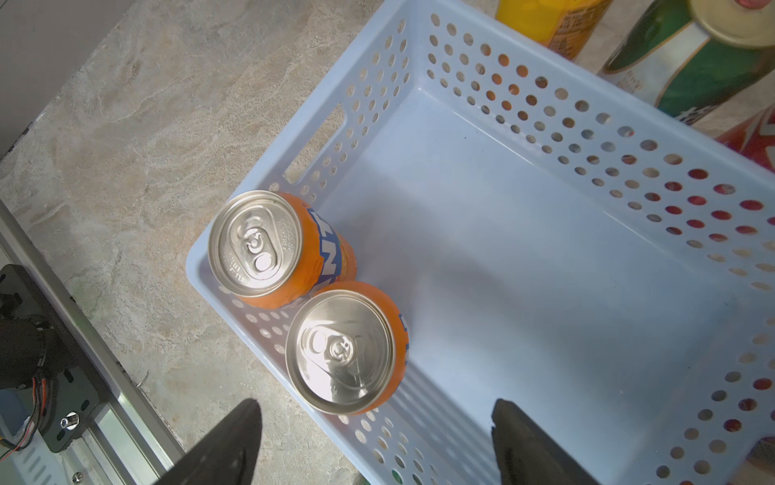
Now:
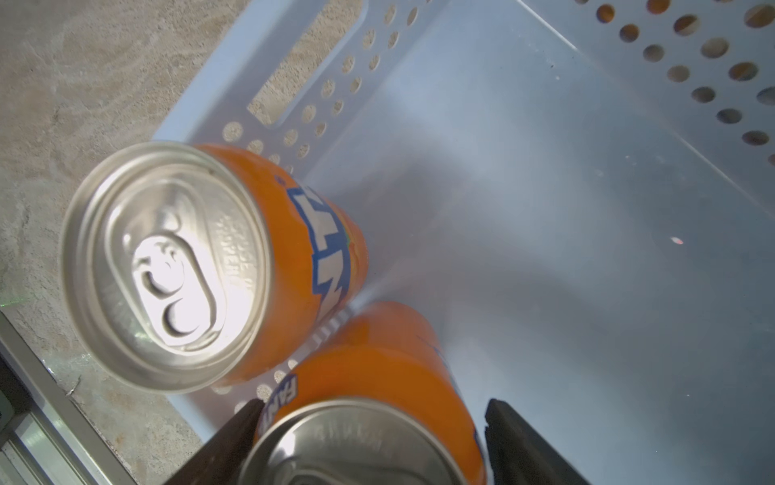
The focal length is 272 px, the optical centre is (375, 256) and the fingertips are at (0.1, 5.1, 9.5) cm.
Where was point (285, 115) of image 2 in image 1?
[302, 177]
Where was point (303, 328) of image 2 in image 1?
[315, 273]
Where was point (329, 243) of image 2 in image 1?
[327, 235]
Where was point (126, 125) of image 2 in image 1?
[194, 191]
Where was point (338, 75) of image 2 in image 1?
[332, 152]
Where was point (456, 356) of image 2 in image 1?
[417, 326]
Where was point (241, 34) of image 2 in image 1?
[291, 128]
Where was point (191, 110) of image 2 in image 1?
[255, 177]
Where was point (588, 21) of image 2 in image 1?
[479, 113]
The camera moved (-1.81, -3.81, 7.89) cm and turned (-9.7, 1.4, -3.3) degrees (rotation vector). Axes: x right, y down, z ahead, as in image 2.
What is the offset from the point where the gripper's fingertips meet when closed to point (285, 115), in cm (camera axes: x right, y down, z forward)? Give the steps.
Match in image 1: (302, 177)
Lens distortion: small, but non-square pixels can throw off triangulation
Depth ≈ 13.1 cm
Right of the camera ≈ -4.3 cm
Down from the camera ≈ -6.3 cm
Offset = (right, down, depth) − fingertips = (-4.3, -6.3, 13.1) − (0.1, 5.1, 9.5) = (-4.4, -11.4, 3.6) cm
Between the fingers? no
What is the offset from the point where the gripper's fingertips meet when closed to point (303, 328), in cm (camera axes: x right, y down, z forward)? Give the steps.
Match in image 1: (315, 273)
Lens distortion: small
With the camera's turn undone = (315, 273) rotated by (9.7, -1.4, 3.3) degrees = (308, 223)
Parallax in y = 223 − 328 = -105 px
Pixels from centre = 223 − 256 = -33 px
Depth = (focal length × move down − pixels from centre × move ahead) / parallax = (272 × (-3.81) − (-33) × 7.89) / (-105) = (-1036.32 − (-260.37)) / (-105) = -775.95 / (-105) = 7.4 cm
Right of the camera ≈ -2.0 cm
Down from the camera ≈ 1.8 cm
Offset = (right, down, depth) − fingertips = (-2.0, 1.8, 7.4) − (0.1, 5.1, 9.5) = (-2.1, -3.3, -2.1) cm
Between the fingers? no
